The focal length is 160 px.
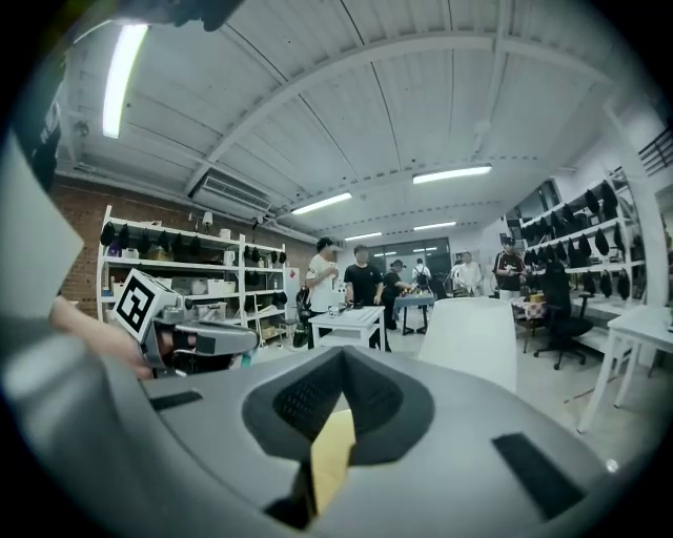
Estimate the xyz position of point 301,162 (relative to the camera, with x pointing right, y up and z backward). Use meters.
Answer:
(-0.625, 1.597, -2.121)

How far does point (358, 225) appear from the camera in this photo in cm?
490.9

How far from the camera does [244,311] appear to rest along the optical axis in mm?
2350

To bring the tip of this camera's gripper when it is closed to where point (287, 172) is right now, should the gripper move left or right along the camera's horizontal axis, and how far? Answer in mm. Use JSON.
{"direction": "left", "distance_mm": 897}

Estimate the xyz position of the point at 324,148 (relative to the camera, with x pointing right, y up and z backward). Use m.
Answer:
(-0.248, 1.642, -1.893)

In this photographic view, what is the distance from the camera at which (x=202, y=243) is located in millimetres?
2082

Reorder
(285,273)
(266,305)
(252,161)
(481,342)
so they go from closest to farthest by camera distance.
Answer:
1. (481,342)
2. (252,161)
3. (266,305)
4. (285,273)

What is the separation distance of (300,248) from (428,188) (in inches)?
146.22

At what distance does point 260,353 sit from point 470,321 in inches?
118.39

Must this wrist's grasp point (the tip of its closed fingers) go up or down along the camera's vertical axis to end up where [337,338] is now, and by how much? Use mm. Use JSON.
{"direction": "down", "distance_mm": 665}

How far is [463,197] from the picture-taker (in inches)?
122.66

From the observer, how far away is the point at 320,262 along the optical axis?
5.741 ft

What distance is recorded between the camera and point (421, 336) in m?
2.674

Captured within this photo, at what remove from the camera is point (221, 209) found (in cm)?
256.7

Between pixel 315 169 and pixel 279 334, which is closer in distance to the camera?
pixel 315 169

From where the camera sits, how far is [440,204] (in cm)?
361.5

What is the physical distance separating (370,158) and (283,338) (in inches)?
145.82

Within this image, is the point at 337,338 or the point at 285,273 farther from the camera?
the point at 285,273

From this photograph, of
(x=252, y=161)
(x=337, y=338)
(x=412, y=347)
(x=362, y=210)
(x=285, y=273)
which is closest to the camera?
(x=337, y=338)

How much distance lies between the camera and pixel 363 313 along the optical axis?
1605mm

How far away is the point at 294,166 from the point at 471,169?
8.658 feet

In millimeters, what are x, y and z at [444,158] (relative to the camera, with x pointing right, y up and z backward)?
(1629, 1742, -1978)

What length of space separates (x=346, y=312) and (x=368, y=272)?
0.675 metres

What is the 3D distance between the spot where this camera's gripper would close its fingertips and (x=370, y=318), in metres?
1.368

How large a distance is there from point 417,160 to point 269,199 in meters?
2.857

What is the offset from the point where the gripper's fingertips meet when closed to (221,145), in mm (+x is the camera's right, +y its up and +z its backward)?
(-1395, 1464, -1192)

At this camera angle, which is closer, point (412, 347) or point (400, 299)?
point (412, 347)
